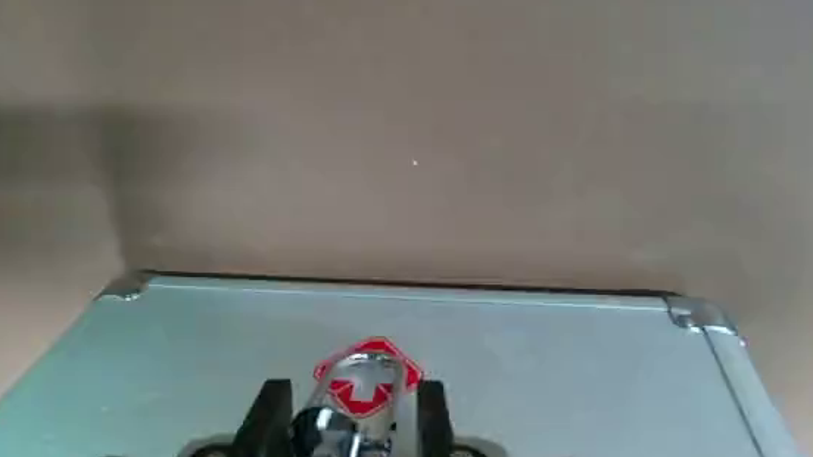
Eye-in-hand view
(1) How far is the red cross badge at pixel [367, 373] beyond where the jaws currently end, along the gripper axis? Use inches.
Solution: 0.5 in.
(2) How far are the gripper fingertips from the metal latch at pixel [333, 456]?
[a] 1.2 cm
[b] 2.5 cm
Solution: b
